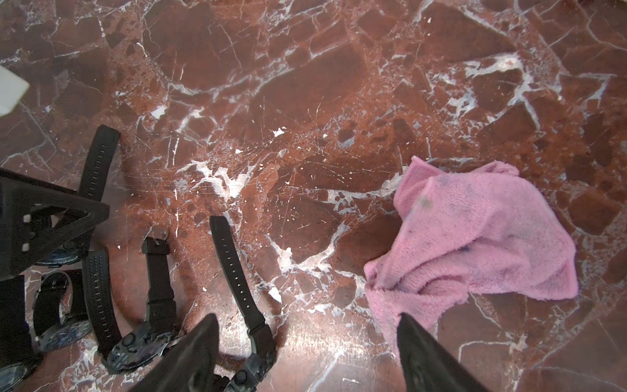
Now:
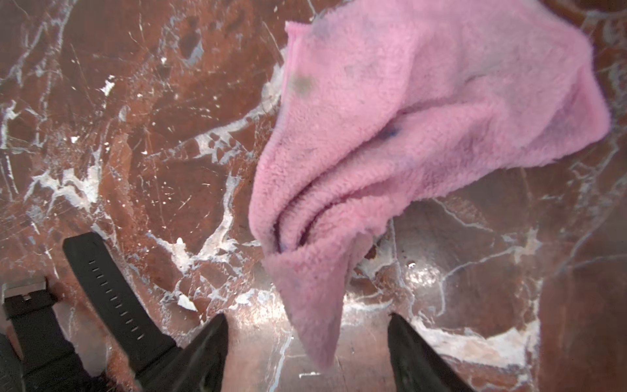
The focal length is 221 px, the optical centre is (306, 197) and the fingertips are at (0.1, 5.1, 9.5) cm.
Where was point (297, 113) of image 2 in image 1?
[419, 217]
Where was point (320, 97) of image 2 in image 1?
[433, 213]
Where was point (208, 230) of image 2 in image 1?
[313, 251]
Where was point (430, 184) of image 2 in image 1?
[474, 284]
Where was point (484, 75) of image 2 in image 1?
[519, 238]
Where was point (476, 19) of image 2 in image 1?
[522, 208]
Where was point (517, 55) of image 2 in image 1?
[538, 236]
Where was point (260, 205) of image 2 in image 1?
[398, 262]
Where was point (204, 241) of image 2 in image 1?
[307, 257]
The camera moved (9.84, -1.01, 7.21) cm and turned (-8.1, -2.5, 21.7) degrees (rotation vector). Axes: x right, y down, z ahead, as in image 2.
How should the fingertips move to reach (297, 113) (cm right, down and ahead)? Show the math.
Match in image 1: (419, 217)
Lens distortion: small
Without the rotation = (419, 217) rotated by (8.1, 2.5, -21.7) degrees = (426, 140)
Shift in x = 426 - 297 = 129 px
Pixels from centre = 426 - 306 = 120 px
Depth = (focal length × move right - pixels from centre × move ahead) / shift = (221 × 9.84 - 120 × 7.21) / 129 = (2174.64 - 865.2) / 129 = 1309.44 / 129 = 10.2 cm
Right of the camera ≈ -0.4 cm
Down from the camera ≈ -3.6 cm
From the fingertips = (right, down, depth) - fingertips = (-0.4, -3.6, 10.2) - (0.1, 5.1, 9.5) = (-0.5, -8.7, 0.7) cm
Between the fingers? no
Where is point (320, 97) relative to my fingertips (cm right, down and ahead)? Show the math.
Match in image 1: (433, 213)
Lens distortion: small
Without the rotation = (433, 213) rotated by (8.1, 2.5, -21.7) degrees = (439, 130)
Shift in x = 439 - 320 = 119 px
Pixels from centre = 439 - 306 = 133 px
Depth = (focal length × move right - pixels from centre × move ahead) / shift = (221 × 9.84 - 133 × 7.21) / 119 = (2174.64 - 958.93) / 119 = 1215.71 / 119 = 10.2 cm
Right of the camera ≈ 0.7 cm
Down from the camera ≈ -4.3 cm
From the fingertips = (right, down, depth) - fingertips = (0.7, -4.3, 10.2) - (0.1, 5.1, 9.5) = (0.6, -9.4, 0.7) cm
Between the fingers? no
